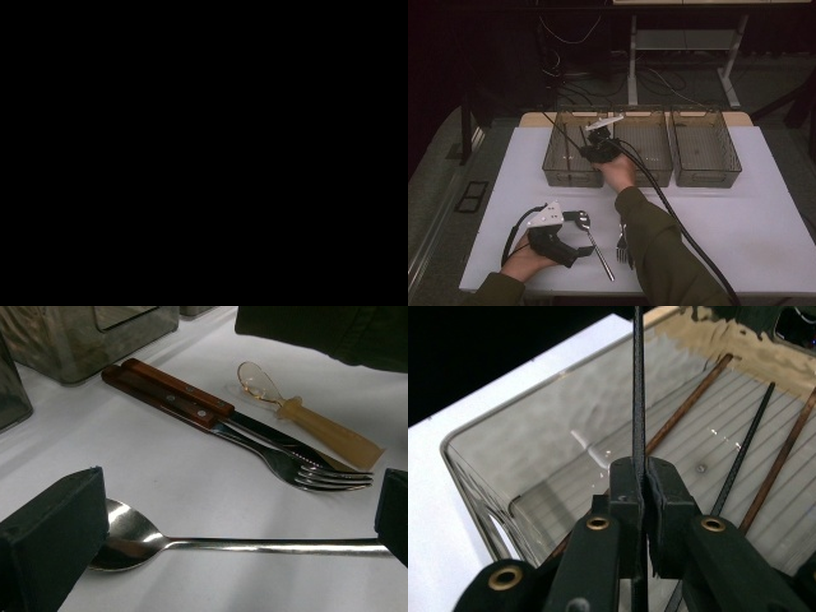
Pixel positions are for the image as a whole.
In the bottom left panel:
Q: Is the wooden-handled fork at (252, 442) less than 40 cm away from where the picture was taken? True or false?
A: true
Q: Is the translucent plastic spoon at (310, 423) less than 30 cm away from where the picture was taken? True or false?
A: true
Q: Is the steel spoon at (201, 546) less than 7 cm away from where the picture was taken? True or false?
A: false
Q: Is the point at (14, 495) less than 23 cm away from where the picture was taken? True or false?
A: true
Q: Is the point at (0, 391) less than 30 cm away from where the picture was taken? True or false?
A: true
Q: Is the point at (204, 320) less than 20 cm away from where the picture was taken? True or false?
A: false
